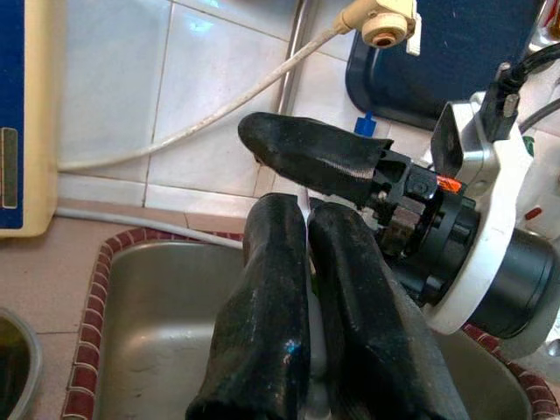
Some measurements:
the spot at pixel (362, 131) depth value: 531 mm
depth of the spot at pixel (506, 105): 141 mm
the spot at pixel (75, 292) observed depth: 291 mm
